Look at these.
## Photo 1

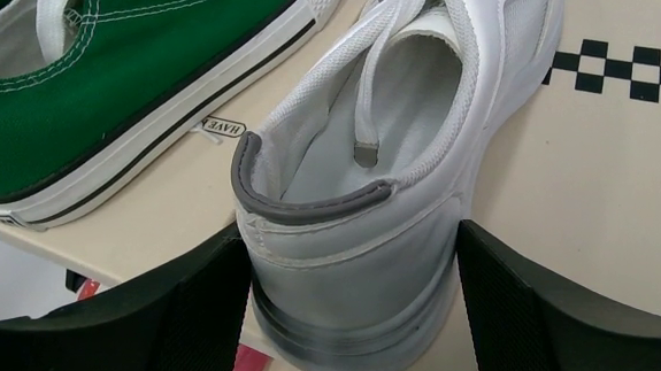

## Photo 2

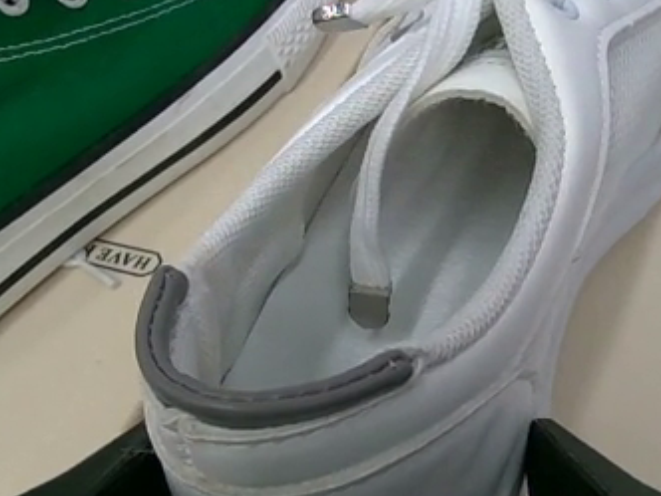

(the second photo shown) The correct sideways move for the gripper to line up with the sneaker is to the left.
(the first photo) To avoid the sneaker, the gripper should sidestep right.
